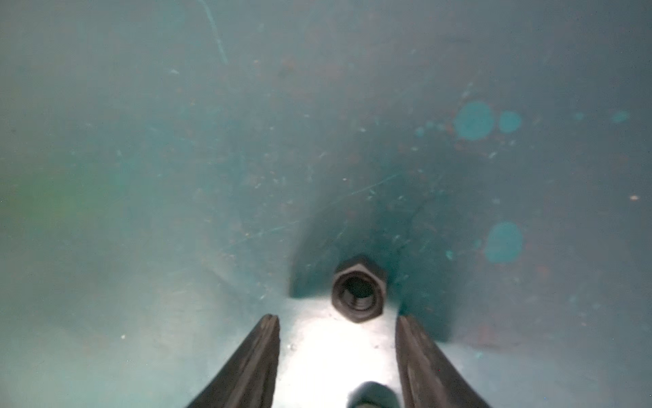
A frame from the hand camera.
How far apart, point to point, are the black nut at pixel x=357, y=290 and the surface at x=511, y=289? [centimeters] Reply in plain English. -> A straight line from the black nut at pixel x=357, y=290 to the surface at x=511, y=289 would be 5.9cm long.
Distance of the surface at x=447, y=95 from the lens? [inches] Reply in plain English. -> In camera coordinates, the surface at x=447, y=95 has a depth of 3.4in.
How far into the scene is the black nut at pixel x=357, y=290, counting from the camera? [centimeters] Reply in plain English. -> Relative to the camera, the black nut at pixel x=357, y=290 sits at a depth of 9.9cm.
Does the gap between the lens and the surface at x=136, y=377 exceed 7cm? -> yes
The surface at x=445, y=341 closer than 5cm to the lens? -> no
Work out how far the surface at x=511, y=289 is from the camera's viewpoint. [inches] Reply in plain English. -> The estimated depth of the surface at x=511, y=289 from the camera is 3.4in.
